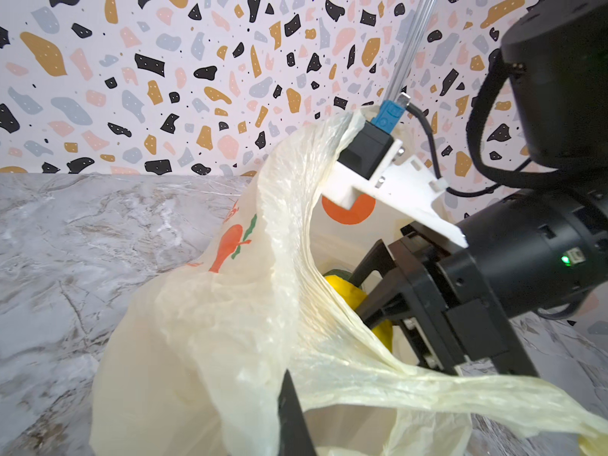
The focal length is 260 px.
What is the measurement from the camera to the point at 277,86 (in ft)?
2.123

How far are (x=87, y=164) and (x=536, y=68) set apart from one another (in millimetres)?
668

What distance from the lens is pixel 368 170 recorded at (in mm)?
154

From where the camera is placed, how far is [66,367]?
21.5cm

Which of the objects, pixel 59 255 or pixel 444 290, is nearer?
pixel 444 290

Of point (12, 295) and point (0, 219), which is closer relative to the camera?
point (12, 295)

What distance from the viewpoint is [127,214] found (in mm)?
413

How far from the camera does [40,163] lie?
0.450 meters

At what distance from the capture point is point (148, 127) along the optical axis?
531 mm

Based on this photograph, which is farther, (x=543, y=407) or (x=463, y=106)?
(x=463, y=106)

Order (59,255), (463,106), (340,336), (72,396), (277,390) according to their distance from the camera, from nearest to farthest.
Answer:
(277,390) → (340,336) → (72,396) → (59,255) → (463,106)

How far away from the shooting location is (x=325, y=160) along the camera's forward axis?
0.156m

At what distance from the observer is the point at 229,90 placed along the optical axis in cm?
58.8

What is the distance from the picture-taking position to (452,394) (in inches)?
4.80

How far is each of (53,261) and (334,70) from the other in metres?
0.718

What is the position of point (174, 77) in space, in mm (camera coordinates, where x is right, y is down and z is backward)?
(-268, -288, -516)

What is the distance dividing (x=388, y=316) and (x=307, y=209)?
0.224ft

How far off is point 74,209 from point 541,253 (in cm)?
55.3

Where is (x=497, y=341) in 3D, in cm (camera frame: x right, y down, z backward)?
(8.8, 4.9, -12.5)

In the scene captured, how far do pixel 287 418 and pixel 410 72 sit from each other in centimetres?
94.2

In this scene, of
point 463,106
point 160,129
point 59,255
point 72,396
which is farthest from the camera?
point 463,106

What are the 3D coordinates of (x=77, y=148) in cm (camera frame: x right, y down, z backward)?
(-45.4, -15.0, -47.4)

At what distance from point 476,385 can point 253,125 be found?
0.658 meters
